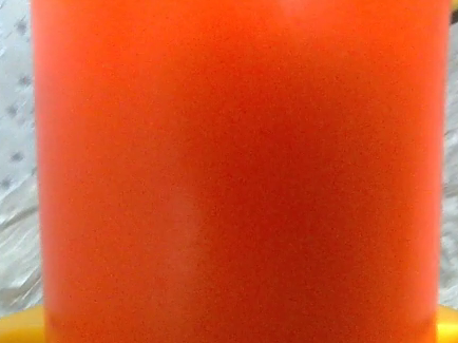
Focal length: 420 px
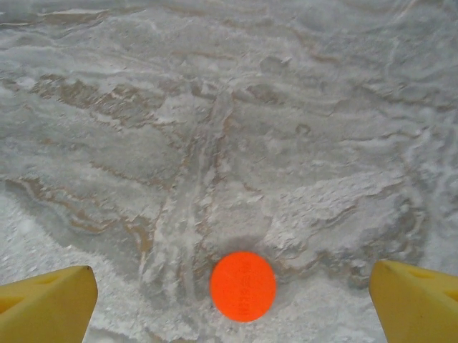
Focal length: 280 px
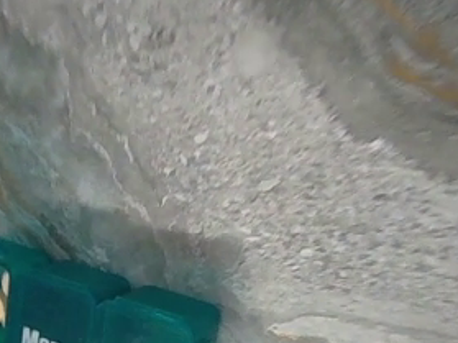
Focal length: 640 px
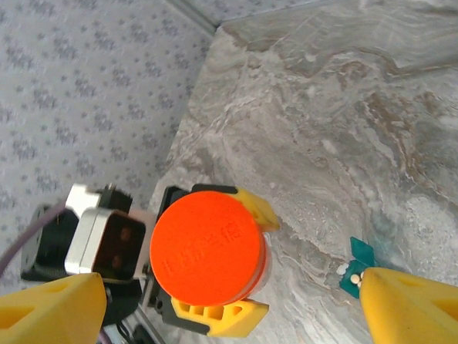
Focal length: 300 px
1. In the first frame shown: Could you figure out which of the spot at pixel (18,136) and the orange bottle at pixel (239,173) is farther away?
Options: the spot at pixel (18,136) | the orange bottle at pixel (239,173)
the spot at pixel (18,136)
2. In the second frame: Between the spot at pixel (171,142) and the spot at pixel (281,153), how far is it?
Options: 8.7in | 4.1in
4.1in
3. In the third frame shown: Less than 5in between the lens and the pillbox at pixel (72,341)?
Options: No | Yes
No
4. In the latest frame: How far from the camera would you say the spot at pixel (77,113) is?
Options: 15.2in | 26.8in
26.8in
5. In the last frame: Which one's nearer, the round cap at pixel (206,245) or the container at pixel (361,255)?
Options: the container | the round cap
the round cap
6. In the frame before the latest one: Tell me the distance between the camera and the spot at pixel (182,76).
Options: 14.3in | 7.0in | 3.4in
7.0in
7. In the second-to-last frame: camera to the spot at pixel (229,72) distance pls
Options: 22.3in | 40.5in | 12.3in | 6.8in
6.8in
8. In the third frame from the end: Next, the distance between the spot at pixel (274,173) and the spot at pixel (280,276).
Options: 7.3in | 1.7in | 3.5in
3.5in
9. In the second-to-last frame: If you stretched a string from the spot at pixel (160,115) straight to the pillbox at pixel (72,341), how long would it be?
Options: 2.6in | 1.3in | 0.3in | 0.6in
2.6in
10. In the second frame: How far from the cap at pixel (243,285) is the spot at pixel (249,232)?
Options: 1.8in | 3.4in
1.8in
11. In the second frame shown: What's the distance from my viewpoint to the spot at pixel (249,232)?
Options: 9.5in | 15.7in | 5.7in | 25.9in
9.5in
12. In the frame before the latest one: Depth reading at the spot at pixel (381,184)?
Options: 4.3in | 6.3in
6.3in
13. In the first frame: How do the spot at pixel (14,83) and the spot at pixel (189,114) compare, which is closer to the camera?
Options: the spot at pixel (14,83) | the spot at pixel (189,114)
the spot at pixel (189,114)
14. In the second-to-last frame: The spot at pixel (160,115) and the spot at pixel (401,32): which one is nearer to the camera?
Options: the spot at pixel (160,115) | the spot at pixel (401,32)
the spot at pixel (401,32)
